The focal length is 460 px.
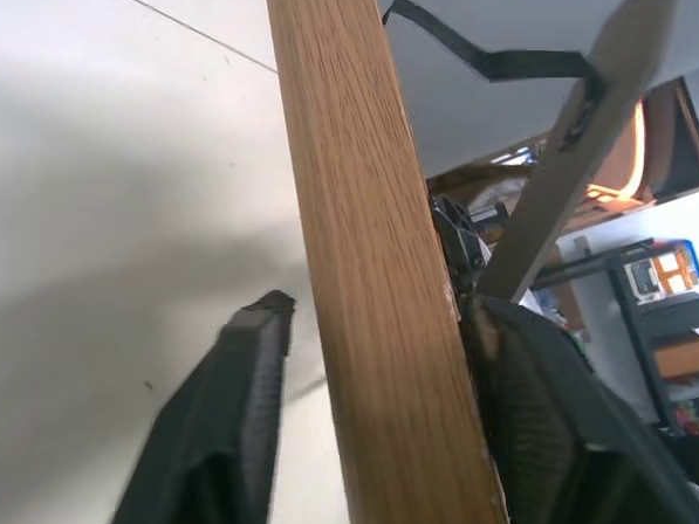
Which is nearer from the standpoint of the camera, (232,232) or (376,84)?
(376,84)

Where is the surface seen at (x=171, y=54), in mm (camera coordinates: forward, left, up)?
(292, 114, 133)

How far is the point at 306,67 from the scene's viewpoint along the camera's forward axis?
0.372 ft

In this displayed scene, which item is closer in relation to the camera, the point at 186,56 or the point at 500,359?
the point at 500,359

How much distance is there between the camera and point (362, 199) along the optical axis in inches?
3.78

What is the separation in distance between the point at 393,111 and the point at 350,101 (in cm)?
1.1

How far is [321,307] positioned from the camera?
0.091 metres

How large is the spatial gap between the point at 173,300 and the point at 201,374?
0.143 metres

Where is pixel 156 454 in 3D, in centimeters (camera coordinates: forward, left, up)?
(6.3, 2.7, -2.7)

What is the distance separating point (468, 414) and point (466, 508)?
1.5cm

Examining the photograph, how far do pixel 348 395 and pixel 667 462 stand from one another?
0.157 ft

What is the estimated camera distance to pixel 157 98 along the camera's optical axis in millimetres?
258

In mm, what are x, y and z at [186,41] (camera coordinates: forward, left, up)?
(313, 111, 151)

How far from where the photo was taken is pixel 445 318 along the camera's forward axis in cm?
8.4

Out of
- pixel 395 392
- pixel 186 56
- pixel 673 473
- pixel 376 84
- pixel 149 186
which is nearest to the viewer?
pixel 673 473

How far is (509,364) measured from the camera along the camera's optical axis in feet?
0.256

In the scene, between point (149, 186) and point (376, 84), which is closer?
point (376, 84)

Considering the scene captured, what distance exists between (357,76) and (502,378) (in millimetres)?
74

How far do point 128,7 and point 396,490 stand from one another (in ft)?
1.006

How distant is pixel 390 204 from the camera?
9.5cm

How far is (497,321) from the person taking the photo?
8.6 centimetres

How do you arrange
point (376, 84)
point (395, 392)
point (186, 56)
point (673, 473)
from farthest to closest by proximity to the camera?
1. point (186, 56)
2. point (376, 84)
3. point (395, 392)
4. point (673, 473)

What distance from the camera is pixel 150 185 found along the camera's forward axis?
0.224m
